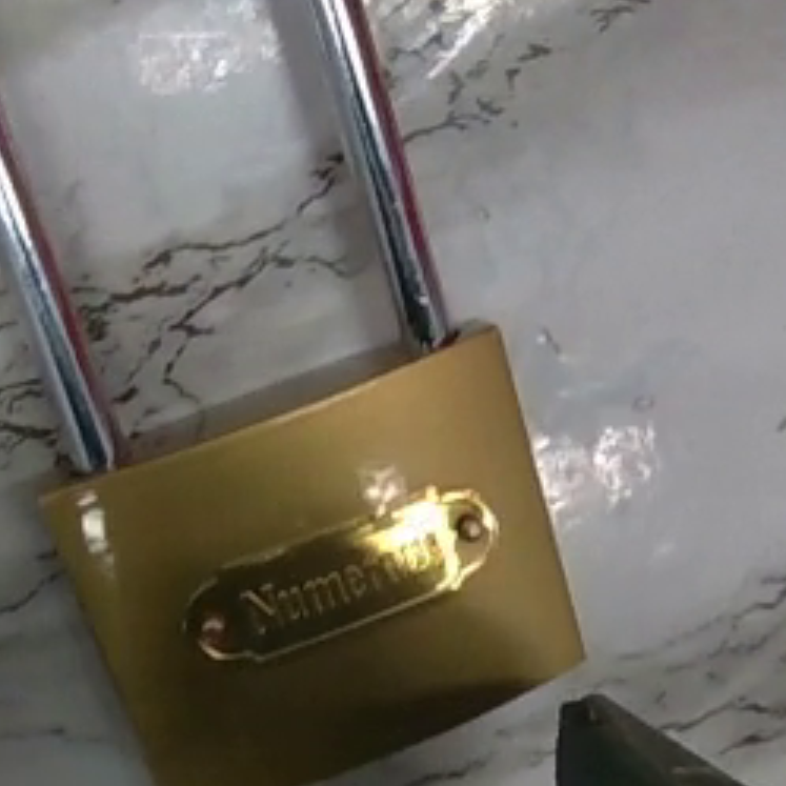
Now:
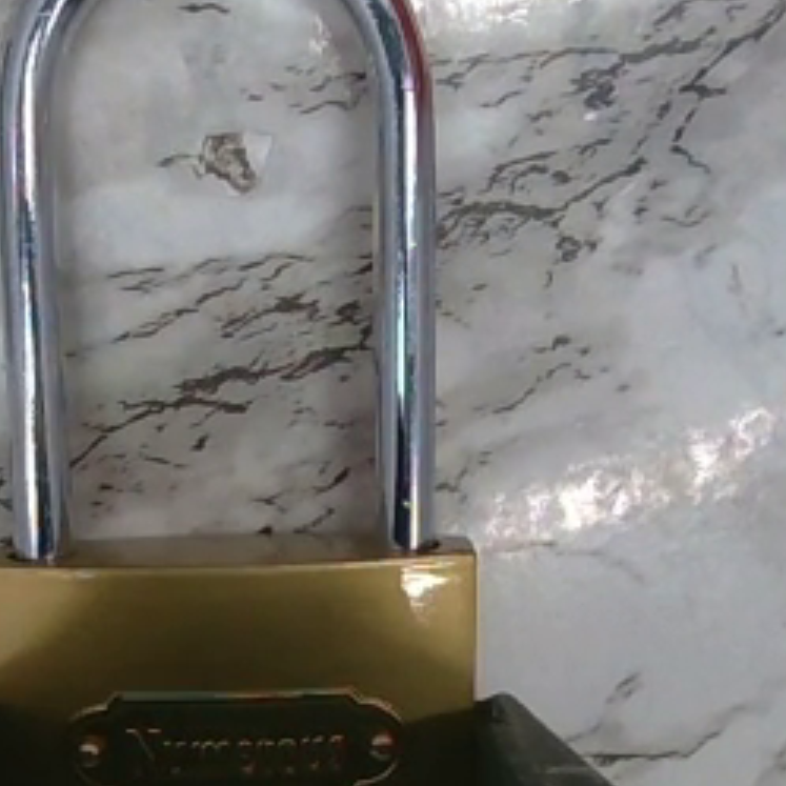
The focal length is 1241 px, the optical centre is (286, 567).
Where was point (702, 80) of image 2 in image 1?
[189, 321]
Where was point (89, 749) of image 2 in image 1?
moved
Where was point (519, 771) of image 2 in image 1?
on the gripper
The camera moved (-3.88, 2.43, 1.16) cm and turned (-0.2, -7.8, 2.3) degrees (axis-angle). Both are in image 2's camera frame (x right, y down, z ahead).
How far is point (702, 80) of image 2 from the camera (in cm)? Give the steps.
In image 1: (189, 321)
Lens distortion: small
Without the rotation = (189, 321) rotated by (0.2, 7.8, -2.3) degrees = (348, 318)
Shift in x = 348 − 702 = -354 px
Pixels from centre = 348 − 286 = 62 px
Depth = (focal length × move right − pixels from centre × move ahead) ÷ shift = (1241 × (-3.88) − 62 × 1.16) ÷ (-354) = (-4815.08 − 71.92) ÷ (-354) = -4887 ÷ (-354) = 13.8 cm
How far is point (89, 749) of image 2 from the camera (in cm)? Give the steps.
In image 1: it moved, so can't triangulate
Depth ≈ 13.7 cm
